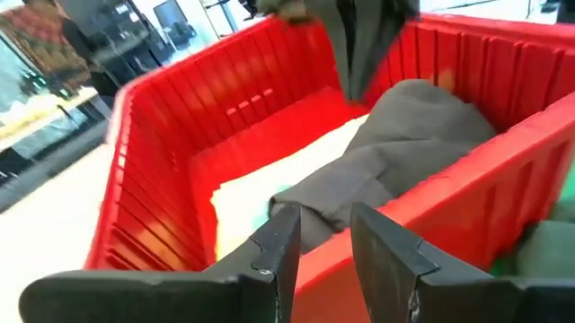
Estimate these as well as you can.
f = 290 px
### Is the spot at pixel (414, 204) located more distant from the camera compared to the spot at pixel (416, 95)? (Y/N)
N

### Is the spot at pixel (349, 280) located more distant from the camera compared to the spot at pixel (129, 49)? (Y/N)
N

### Is the spot at pixel (241, 161) located more distant from the camera compared to the spot at pixel (434, 187)? (Y/N)
Y

### Range to the spot at pixel (554, 60)? [millimetres] Digits only.
232

